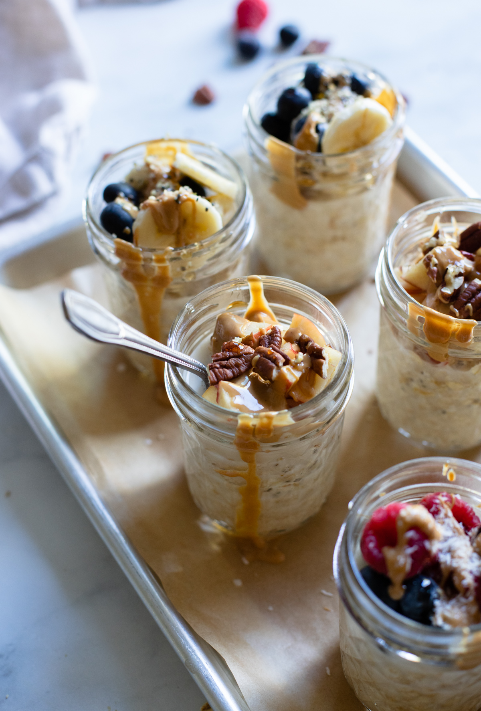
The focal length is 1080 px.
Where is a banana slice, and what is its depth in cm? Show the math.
Location: (175, 220)
Opposite edges: (133, 228), (218, 213)
Apparent span = √((218 - 133)² + (228 - 213)²) = 86 px
True span ≈ 3.8 cm
Distance = focal length · true span / apparent span = 1080 · 3.8 / 86 = 47.7 cm
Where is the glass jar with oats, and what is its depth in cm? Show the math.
Location: (262, 402)
Opposite edges: (257, 556), (264, 276)
Apparent span = √((264 - 257)² + (556 - 276)²) = 280 px
True span ≈ 11.3 cm
Distance = focal length · true span / apparent span = 1080 · 11.3 / 280 = 43.6 cm
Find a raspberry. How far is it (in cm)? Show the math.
Location: (389, 538)
Opposite edges: (368, 522), (424, 564)
Apparent span = √((424 - 368)² + (564 - 522)²) = 70 px
True span ≈ 2.5 cm
Distance = focal length · true span / apparent span = 1080 · 2.5 / 70 = 38.6 cm
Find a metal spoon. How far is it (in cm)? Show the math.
Location: (121, 333)
Opposite edges: (63, 303), (208, 377)
Apparent span = √((208 - 63)² + (377 - 303)²) = 163 px
True span ≈ 6.1 cm
Distance = focal length · true span / apparent span = 1080 · 6.1 / 163 = 40.4 cm
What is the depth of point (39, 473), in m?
0.519
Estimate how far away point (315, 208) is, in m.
0.527
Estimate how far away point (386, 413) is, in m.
0.513
